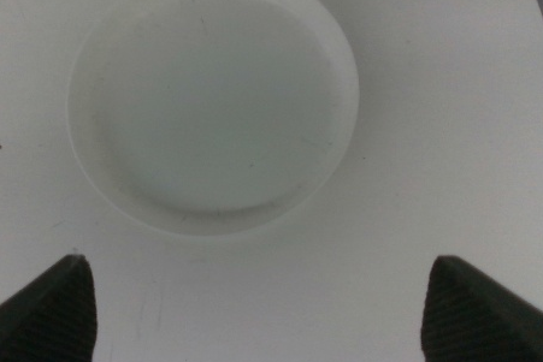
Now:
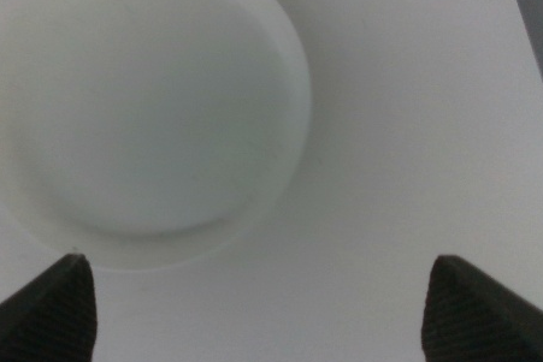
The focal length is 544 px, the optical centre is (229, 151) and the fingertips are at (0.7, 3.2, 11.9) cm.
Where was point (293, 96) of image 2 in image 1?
[343, 99]
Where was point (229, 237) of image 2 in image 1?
[277, 219]
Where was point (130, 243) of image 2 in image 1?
[191, 217]
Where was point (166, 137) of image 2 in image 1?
[228, 129]
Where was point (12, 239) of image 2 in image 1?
[89, 208]
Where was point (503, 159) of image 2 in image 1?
[533, 162]
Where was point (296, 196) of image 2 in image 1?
[340, 188]
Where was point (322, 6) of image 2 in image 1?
[373, 24]
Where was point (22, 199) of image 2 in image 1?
[102, 172]
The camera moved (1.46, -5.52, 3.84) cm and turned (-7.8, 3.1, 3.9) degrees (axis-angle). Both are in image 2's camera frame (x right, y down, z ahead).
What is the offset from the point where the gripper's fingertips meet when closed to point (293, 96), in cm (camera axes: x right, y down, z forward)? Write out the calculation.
In image 1: (343, 99)
Lens distortion: small
Corrected for the turn = (343, 99) rotated by (7.8, -3.1, -3.9) degrees = (308, 17)
Disparity in y = 17 - 96 = -79 px
Pixels from centre = 17 - 151 = -134 px
Depth = (focal length · move down - pixels from centre · move ahead) / disparity = (544 · (-5.52) - (-134) · 3.84) / (-79) = (-3002.88 - (-514.56)) / (-79) = -2488.32 / (-79) = 31.5 cm
Right of the camera = (x - centre x) · depth / focal length = (293 - 229) · 31.5 / 544 = 3.7 cm
Down from the camera = (y - centre y) · depth / focal length = (96 - 151) · 31.5 / 544 = -3.2 cm
Offset = (right, down, depth) - fingertips = (3.7, -3.2, 31.5) - (0.7, 3.2, 11.9) = (3.0, -6.4, 19.6) cm
Would the fingertips close on that exact spot? no
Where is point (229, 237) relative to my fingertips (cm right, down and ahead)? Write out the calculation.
In image 1: (277, 219)
Lens distortion: small
Corrected for the turn = (277, 219) rotated by (7.8, -3.1, -3.9) degrees = (249, 142)
Disparity in y = 142 - 237 = -95 px
Pixels from centre = 142 - 151 = -9 px
Depth = (focal length · move down - pixels from centre · move ahead) / disparity = (544 · (-5.52) - (-9) · 3.84) / (-95) = (-3002.88 - (-34.56)) / (-95) = -2968.32 / (-95) = 31.2 cm
Right of the camera = (x - centre x) · depth / focal length = (229 - 229) · 31.2 / 544 = 0.0 cm
Down from the camera = (y - centre y) · depth / focal length = (237 - 151) · 31.2 / 544 = 4.9 cm
Offset = (right, down, depth) - fingertips = (0.0, 4.9, 31.2) - (0.7, 3.2, 11.9) = (-0.7, 1.7, 19.3) cm
Would the fingertips close on that exact spot? no
